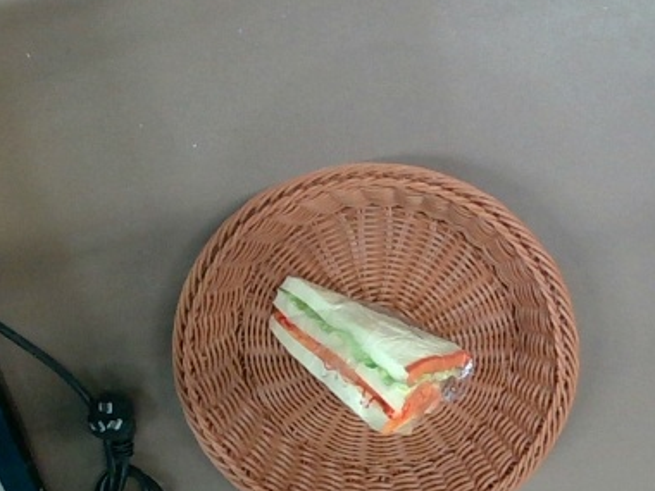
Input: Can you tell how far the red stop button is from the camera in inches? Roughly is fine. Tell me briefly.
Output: I don't see a red stop button.
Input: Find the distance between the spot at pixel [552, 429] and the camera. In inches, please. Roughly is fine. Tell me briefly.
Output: I'd estimate 19 in.
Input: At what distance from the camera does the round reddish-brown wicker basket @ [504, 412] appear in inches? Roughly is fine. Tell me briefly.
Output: Looks like 20 in.
